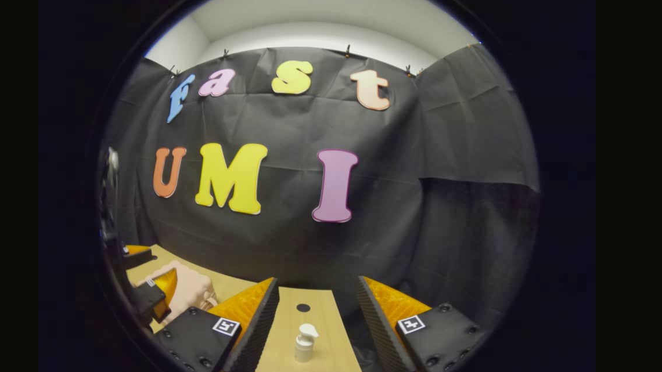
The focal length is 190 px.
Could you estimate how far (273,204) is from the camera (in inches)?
27.61

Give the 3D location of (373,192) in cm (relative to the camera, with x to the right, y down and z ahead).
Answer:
(18.8, 3.0, 79.3)

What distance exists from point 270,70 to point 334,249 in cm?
106.7

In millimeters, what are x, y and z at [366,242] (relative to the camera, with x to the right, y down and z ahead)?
(160, 282, 773)

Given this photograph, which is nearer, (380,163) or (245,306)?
(245,306)

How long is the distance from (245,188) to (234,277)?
49.1 cm

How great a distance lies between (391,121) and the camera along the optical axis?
823 millimetres

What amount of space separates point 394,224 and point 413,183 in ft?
0.817

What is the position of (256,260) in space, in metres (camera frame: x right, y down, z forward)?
(-0.320, 0.364, 0.682)

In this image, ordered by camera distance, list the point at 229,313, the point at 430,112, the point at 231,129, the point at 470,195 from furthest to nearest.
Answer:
the point at 430,112
the point at 231,129
the point at 470,195
the point at 229,313

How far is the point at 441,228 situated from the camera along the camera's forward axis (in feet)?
2.346

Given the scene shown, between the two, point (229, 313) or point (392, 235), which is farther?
point (392, 235)

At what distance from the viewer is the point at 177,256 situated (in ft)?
2.116

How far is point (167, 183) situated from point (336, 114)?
0.947m

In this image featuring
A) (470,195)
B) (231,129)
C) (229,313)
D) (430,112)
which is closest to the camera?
(229,313)

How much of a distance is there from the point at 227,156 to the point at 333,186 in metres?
0.482

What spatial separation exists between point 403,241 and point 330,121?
2.385ft

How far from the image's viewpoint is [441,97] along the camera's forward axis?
775 millimetres

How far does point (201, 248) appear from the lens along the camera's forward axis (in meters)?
0.661

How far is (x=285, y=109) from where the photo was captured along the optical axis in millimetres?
755

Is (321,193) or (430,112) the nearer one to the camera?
(321,193)

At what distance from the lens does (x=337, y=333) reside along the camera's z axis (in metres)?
0.424

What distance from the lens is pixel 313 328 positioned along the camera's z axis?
10.88 inches
